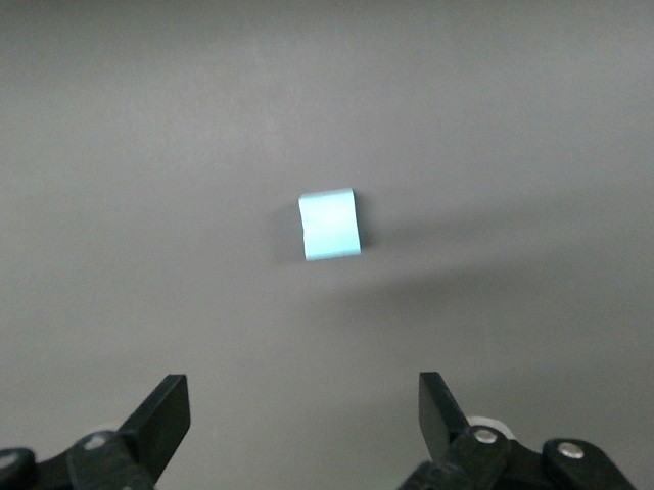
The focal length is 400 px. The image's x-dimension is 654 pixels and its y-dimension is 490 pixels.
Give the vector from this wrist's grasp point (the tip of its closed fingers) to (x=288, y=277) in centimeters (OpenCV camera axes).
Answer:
(-4.0, -2.9, 31.5)

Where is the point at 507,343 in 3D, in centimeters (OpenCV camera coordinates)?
(22.1, 11.8, 49.3)

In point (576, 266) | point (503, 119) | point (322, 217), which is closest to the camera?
point (322, 217)

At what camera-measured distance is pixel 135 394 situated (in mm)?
516

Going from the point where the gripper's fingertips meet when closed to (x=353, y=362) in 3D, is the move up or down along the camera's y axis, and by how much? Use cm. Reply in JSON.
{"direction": "down", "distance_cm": 8.2}

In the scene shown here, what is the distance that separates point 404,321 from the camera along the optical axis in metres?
0.489

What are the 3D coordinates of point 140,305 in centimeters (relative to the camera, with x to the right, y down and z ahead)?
(-23.6, 7.0, 49.0)

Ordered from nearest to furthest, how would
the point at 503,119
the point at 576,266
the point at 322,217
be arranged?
the point at 322,217 → the point at 503,119 → the point at 576,266

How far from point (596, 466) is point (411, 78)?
0.414 meters

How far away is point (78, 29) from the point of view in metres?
0.425

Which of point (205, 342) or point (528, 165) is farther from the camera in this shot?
point (205, 342)

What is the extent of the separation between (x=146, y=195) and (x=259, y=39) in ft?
0.713

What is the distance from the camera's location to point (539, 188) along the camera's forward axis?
1.486 feet

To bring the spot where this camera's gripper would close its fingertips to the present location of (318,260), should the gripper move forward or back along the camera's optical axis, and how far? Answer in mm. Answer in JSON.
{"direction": "forward", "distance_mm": 311}

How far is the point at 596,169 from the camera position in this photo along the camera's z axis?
448mm

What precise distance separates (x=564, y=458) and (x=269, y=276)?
0.407 metres

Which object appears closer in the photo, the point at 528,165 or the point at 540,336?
the point at 528,165

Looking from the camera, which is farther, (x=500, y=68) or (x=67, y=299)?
(x=67, y=299)

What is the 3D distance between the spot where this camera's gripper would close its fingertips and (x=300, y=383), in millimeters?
363

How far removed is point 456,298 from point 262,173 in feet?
0.905

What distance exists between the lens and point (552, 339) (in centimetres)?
49.1

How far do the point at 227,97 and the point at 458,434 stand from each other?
1.381 ft

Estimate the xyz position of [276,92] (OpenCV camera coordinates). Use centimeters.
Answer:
(-5.9, -17.3, 43.6)

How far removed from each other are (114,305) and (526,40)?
0.567 m

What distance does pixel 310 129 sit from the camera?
0.443m

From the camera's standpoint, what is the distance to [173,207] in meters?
0.464

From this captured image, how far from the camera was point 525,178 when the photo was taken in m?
0.451
